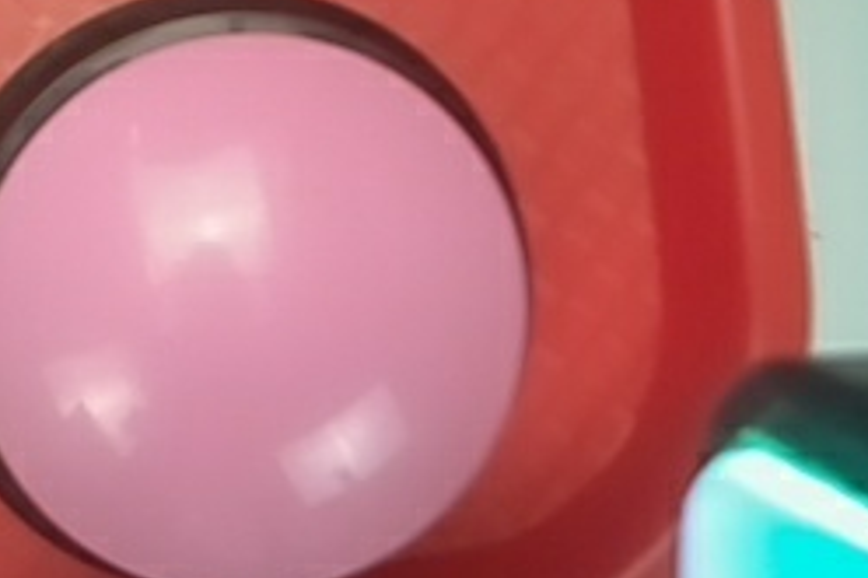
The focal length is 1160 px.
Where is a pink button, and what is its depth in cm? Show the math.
Position in the image: (243, 306)
Endpoints: (119, 568), (372, 60)
Apparent size = sqrt((372 - 119)**2 + (568 - 60)**2) = 568 px
Actual size ~ 7.0 cm
Depth = focal length * actual size / apparent size = 1160 * 7.0 / 568 = 14.3 cm
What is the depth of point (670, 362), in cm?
18.6
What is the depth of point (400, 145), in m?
0.146
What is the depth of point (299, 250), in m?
0.143
